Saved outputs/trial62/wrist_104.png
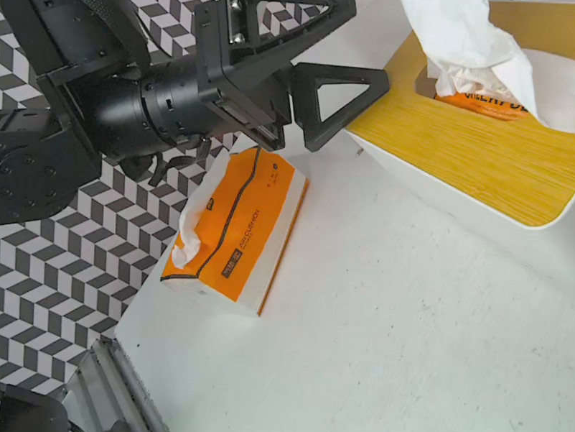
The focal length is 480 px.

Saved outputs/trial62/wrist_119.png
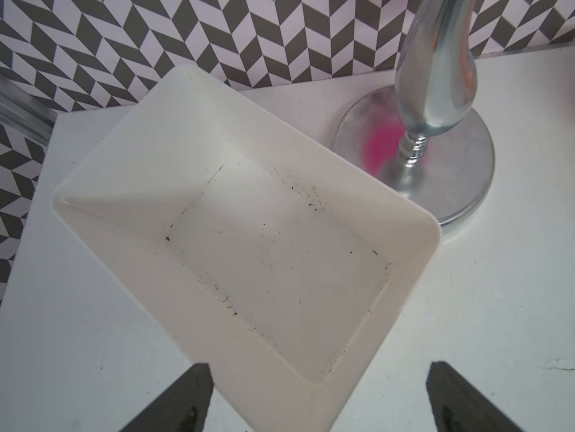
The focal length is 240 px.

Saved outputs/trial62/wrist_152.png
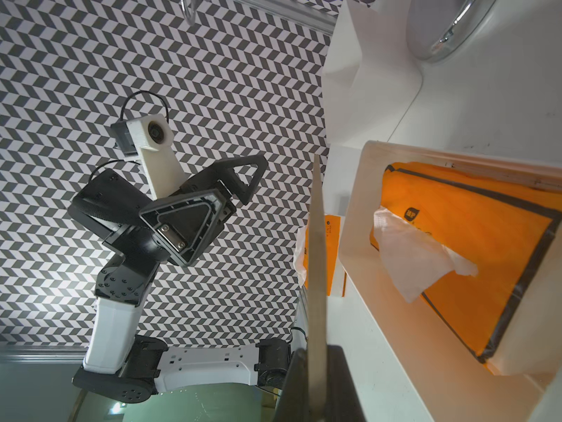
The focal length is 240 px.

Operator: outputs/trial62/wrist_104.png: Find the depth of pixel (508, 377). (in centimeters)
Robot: Somewhere near 28.0 cm.
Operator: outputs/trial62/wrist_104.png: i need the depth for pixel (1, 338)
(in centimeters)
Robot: It's roughly 68.3 cm from the lens.
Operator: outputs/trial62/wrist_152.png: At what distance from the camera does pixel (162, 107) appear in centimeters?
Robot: Pixel (162, 107) sits about 62.2 cm away.
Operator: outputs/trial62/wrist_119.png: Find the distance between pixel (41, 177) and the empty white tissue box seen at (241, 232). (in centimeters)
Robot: Best guess: 28.1 cm.
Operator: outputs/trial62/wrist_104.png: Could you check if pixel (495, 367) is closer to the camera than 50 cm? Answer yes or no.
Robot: Yes.
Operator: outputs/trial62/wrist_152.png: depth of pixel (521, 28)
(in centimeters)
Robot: The camera is 18.3 cm from pixel (521, 28).
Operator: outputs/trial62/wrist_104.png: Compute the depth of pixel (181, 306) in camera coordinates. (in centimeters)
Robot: It's roughly 58.5 cm from the lens.
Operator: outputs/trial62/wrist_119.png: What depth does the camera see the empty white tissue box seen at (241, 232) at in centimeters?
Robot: The camera is 25.2 cm from the empty white tissue box seen at (241, 232).
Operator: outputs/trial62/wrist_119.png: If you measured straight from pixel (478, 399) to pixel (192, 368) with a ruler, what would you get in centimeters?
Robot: Looks like 9.3 cm.
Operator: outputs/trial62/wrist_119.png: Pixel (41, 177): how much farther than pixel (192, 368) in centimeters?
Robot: by 25.2 cm
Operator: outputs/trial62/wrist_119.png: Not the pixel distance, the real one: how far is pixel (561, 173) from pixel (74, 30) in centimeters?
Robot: It's about 50.1 cm.
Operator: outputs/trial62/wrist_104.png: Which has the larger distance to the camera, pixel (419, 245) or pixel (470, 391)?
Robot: Pixel (419, 245) is deeper.
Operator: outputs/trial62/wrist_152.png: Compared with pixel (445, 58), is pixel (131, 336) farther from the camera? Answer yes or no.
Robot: Yes.
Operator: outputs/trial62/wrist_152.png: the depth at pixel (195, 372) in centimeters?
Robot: 46.7 cm.
